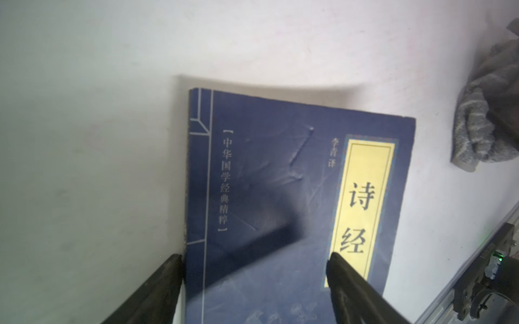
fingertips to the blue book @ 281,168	48 mm
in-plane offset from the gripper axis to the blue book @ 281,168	11 mm to the right, 45 mm up
